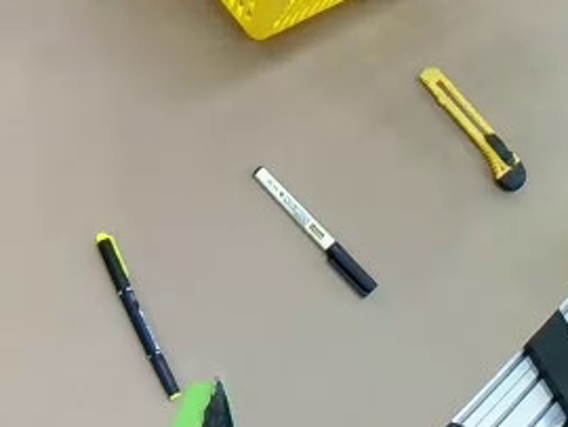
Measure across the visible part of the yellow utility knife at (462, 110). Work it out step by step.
True span: about 14.5 cm
Opposite edges: (431, 68), (520, 188)
Span in pixels = sqrt((520 - 431)^2 + (188 - 68)^2) = 149 px
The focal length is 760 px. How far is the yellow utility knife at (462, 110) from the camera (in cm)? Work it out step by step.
Depth = focal length * true span / span in pixels = 760 * 14.5 / 149 = 74.0 cm
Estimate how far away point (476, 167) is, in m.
0.716
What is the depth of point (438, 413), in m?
0.584
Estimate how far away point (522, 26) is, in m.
0.835
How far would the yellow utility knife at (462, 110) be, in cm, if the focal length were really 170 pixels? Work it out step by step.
Depth = focal length * true span / span in pixels = 170 * 14.5 / 149 = 16.5 cm
